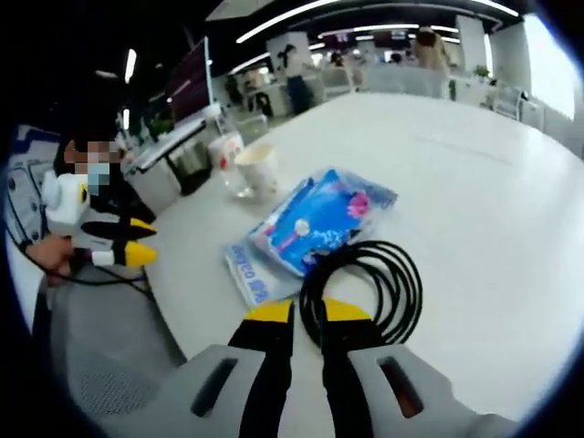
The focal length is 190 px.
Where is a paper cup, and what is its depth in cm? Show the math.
Location: (256, 164)
Edge pixels: (242, 176), (276, 168)
Size in the image = sqrt((276 - 242)^2 + (176 - 168)^2) = 35 px
Real size: about 5.2 cm
Depth = focal length * real size / size in the image = 190 * 5.2 / 35 = 28.2 cm
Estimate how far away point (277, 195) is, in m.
0.327
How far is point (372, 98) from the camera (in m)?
0.736
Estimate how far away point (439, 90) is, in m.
0.660
